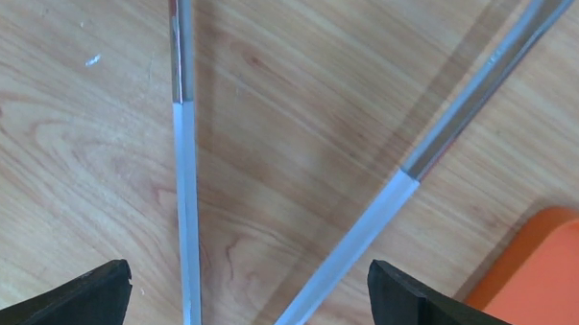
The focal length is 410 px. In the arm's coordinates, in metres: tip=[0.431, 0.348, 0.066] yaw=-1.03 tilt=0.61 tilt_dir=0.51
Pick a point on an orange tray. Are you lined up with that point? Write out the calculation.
Orange tray: pixel (574, 284)
Where the gripper would land if lowered straight down: (249, 237)
Gap right in the picture ≈ 0.154 m
Gap up in the picture ≈ -0.025 m
Picture right, in the arm's axes = (cos(yaw), sin(yaw)) = (cos(-1.03), sin(-1.03)) = (0.515, -0.857)
Picture up, in the arm's axes = (-sin(yaw), cos(yaw)) = (0.857, 0.515)
Move = gap right × picture right + gap up × picture up = 0.154 × (0.515, -0.857) + (-0.025) × (0.857, 0.515) = (0.058, -0.145) m
Goal = tip + move = (0.431, 0.348) + (0.058, -0.145) = (0.489, 0.203) m
Length of the move = √(0.058² + (-0.145)²) = 0.156 m
Lined up (within 0.02 m)? 0.156 ≥ 0.02, so no
